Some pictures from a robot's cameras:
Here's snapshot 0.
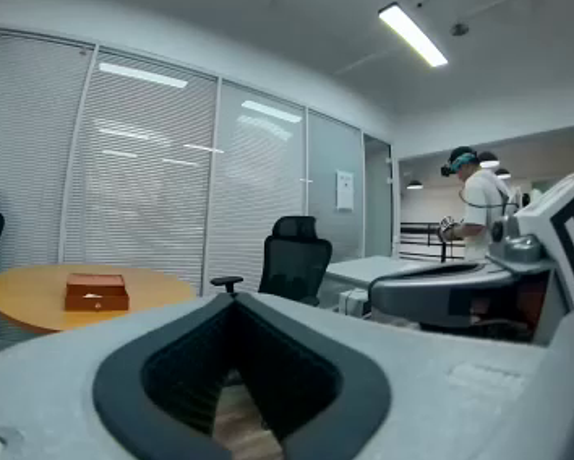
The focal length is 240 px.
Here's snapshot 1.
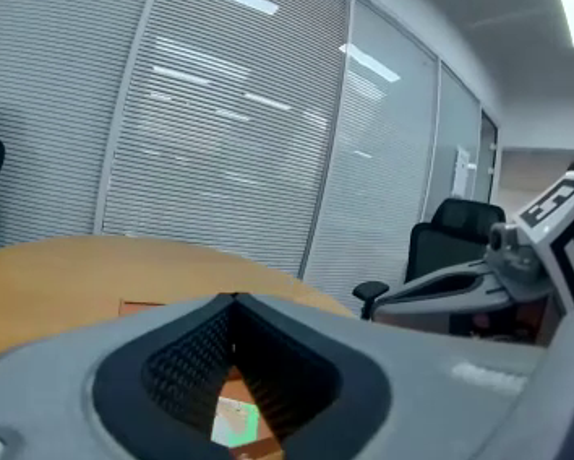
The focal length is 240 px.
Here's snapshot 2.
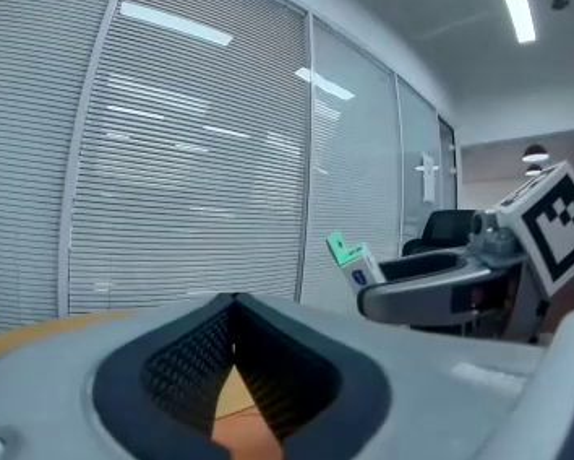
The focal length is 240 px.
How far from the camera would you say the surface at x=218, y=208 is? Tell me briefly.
1.02 meters.
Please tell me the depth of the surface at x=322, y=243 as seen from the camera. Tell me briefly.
Approximately 1.46 meters.
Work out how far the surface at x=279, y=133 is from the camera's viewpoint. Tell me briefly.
1.19 meters, roughly.
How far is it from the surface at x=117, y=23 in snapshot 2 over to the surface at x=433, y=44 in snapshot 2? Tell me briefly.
approx 3.91 meters
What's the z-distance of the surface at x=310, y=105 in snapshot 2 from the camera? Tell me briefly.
Approximately 1.31 meters.
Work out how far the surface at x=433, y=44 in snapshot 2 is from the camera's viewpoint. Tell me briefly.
Depth: 2.67 meters.
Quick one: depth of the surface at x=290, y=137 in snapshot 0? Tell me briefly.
Estimated at 2.53 meters.
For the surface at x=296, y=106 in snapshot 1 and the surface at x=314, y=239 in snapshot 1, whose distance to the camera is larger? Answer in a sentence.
The surface at x=314, y=239 in snapshot 1 is deeper.
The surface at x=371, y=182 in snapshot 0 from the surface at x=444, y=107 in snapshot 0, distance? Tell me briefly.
Approximately 1.77 meters.
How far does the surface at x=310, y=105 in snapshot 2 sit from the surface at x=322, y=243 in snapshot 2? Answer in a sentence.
It's about 0.81 meters.
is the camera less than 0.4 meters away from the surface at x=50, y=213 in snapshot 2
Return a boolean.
False
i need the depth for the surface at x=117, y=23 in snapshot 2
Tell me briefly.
Roughly 0.60 meters.
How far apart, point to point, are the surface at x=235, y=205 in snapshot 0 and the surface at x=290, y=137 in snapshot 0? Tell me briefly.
approx 1.01 meters
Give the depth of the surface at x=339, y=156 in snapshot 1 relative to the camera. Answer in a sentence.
The surface at x=339, y=156 in snapshot 1 sits about 1.41 meters away.
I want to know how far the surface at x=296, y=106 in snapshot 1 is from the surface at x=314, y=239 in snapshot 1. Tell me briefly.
Best guess: 0.76 meters.
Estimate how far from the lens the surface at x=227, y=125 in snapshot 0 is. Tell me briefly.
Estimated at 2.04 meters.
